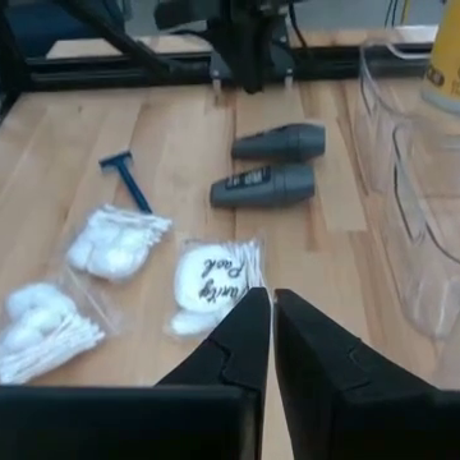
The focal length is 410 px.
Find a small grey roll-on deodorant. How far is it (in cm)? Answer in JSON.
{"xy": [274, 185], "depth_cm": 42.0}
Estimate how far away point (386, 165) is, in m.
0.48
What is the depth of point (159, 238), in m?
0.41
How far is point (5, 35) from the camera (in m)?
0.58
